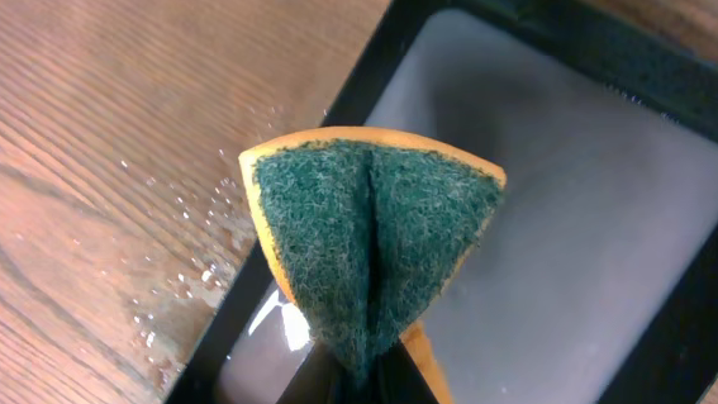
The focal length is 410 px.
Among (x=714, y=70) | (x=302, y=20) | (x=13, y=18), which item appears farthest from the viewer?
(x=13, y=18)

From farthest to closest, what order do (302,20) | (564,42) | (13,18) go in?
(13,18) → (302,20) → (564,42)

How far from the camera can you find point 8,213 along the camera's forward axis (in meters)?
0.249

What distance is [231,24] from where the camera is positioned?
226 mm

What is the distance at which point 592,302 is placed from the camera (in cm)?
19.9

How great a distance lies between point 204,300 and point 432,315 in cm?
12.6

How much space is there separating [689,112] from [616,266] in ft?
0.253

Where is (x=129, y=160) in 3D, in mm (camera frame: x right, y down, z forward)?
(-133, -24, 236)

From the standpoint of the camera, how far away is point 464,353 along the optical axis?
0.685ft

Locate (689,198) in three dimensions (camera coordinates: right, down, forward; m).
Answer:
(0.155, -0.002, 0.192)

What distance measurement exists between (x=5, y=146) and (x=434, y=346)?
0.917 feet

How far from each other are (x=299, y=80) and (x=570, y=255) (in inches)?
6.49

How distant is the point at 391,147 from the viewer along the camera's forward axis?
0.298 ft

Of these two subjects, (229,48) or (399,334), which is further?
(229,48)

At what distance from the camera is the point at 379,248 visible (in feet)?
0.282

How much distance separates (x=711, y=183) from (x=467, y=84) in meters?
0.122

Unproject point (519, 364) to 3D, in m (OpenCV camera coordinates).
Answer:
(0.080, 0.081, 0.205)

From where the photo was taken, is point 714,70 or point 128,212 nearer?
point 714,70

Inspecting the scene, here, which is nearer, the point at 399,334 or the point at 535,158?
the point at 399,334

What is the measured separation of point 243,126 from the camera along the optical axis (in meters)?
0.226

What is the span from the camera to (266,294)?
22.2cm

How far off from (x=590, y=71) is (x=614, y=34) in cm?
2.9

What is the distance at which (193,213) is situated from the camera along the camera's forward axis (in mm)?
231
